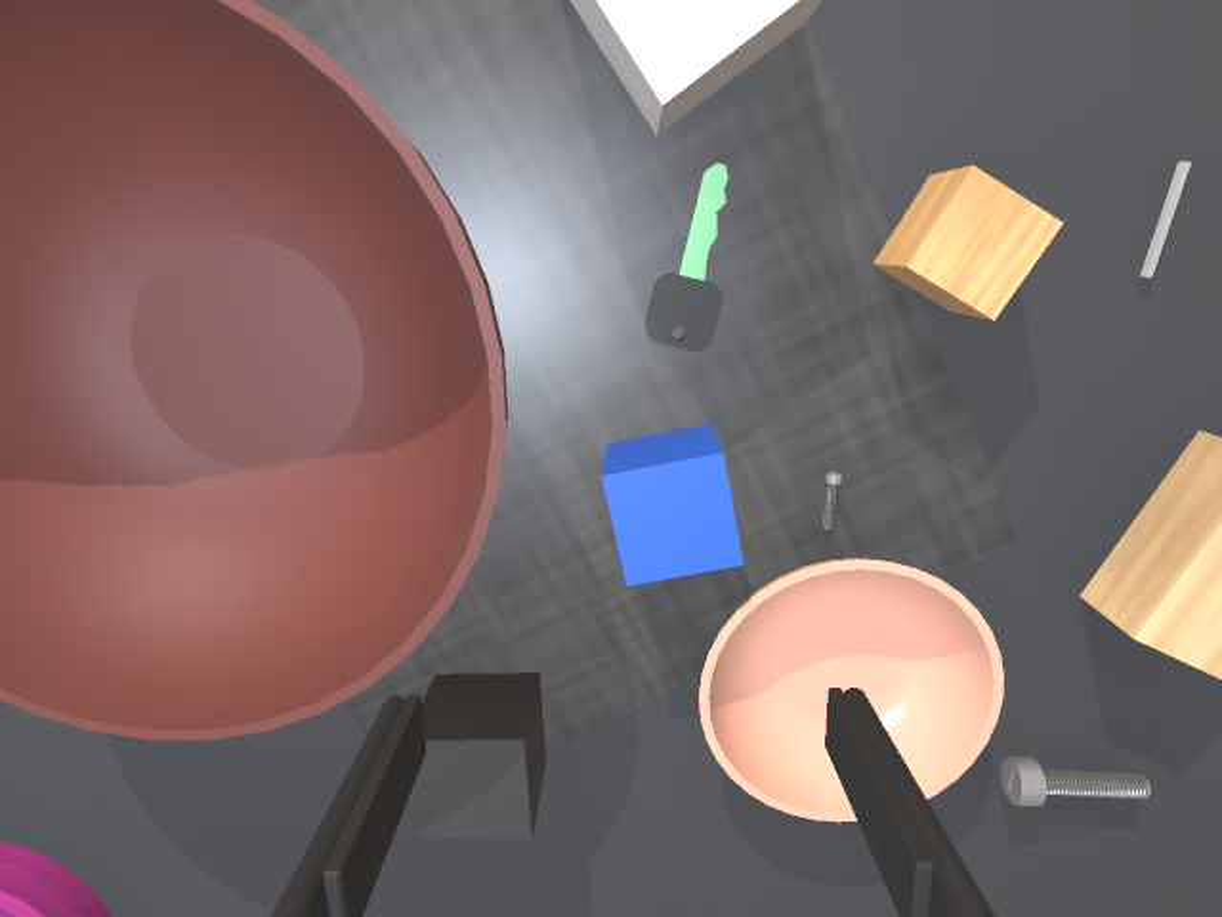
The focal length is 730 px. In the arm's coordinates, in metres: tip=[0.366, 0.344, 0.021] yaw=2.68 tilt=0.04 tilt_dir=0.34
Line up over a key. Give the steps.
Key: pixel (690, 285)
Going straight down, the gripper lands at: (628, 564)
Offset right in the image ≈ 0.018 m
Offset up in the image ≈ 0.073 m
Image right, in the arm's axes = (cos(yaw), sin(yaw)) = (cos(2.68), sin(2.68)) = (-0.895, 0.445)
Image up, in the arm's axes = (-sin(yaw), cos(yaw)) = (-0.445, -0.895)
Move = offset right × image right + offset up × image up = 0.018 × (-0.895, 0.445) + 0.073 × (-0.445, -0.895) = (-0.049, -0.057) m
New position = tip + move = (0.366, 0.344) + (-0.049, -0.057) = (0.317, 0.287) m
Length of the move = √((-0.049)² + (-0.057)²) = 0.075 m
Lined up already (within 0.02 m)? 0.075 ≥ 0.02, so no
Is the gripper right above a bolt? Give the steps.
Bolt: pixel (831, 497)
Going straight down, the gripper lands at: (628, 564)
Offset right in the image ≈ 0.063 m
Offset up in the image ≈ 0.009 m
Image right, in the arm's axes = (cos(yaw), sin(yaw)) = (cos(2.68), sin(2.68)) = (-0.895, 0.445)
Image up, in the arm's axes = (-sin(yaw), cos(yaw)) = (-0.445, -0.895)
Move = offset right × image right + offset up × image up = 0.063 × (-0.895, 0.445) + 0.009 × (-0.445, -0.895) = (-0.060, 0.020) m
New position = tip + move = (0.366, 0.344) + (-0.060, 0.020) = (0.306, 0.364) m
Length of the move = √((-0.060)² + 0.020²) = 0.063 m
Lined up (within 0.02 m)? 0.063 ≥ 0.02, so no
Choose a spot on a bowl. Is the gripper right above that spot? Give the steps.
Bowl: pixel (846, 644)
Going straight down, the gripper lands at: (628, 564)
Offset right in the image ≈ 0.070 m
Offset up in the image ≈ -0.042 m
Image right, in the arm's axes = (cos(yaw), sin(yaw)) = (cos(2.68), sin(2.68)) = (-0.895, 0.445)
Image up, in the arm's axes = (-sin(yaw), cos(yaw)) = (-0.445, -0.895)
Move = offset right × image right + offset up × image up = 0.070 × (-0.895, 0.445) + (-0.042) × (-0.445, -0.895) = (-0.044, 0.069) m
New position = tip + move = (0.366, 0.344) + (-0.044, 0.069) = (0.322, 0.413) m
Length of the move = √((-0.044)² + 0.069²) = 0.082 m
Lined up (within 0.02 m)? 0.082 ≥ 0.02, so no
